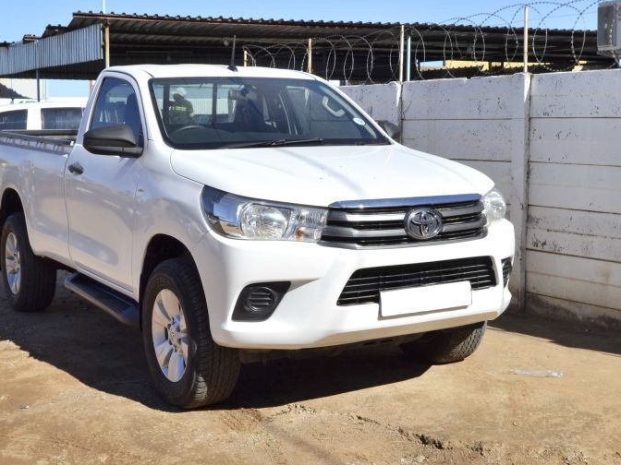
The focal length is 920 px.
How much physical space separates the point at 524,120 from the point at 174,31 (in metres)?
12.5

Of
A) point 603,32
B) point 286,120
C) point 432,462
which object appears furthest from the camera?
point 603,32

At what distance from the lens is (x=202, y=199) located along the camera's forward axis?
4.61m

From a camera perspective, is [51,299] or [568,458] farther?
[51,299]

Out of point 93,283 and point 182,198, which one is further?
point 93,283

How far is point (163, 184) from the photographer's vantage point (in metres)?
4.98

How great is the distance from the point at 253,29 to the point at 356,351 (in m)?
12.9

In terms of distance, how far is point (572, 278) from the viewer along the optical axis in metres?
7.02

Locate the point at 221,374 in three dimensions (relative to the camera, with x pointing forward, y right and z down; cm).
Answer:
(479, -46, 74)

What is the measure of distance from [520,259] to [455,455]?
3.28 meters

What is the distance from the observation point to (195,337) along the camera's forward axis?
4.69m

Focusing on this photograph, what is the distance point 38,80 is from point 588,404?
20.8 meters

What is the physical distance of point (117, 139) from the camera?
207 inches

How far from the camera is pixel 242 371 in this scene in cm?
584

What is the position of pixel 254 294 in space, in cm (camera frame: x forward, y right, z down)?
(447, -27, 30)

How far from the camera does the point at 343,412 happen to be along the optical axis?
16.4 ft

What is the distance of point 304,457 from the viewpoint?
14.3ft

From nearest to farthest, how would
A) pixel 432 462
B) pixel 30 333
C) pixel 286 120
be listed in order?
pixel 432 462 → pixel 286 120 → pixel 30 333

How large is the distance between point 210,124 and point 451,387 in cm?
213

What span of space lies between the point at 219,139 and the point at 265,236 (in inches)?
45.4

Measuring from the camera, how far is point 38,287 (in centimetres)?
747

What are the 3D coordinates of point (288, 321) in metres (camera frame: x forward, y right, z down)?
(4.52, -0.11, 0.44)
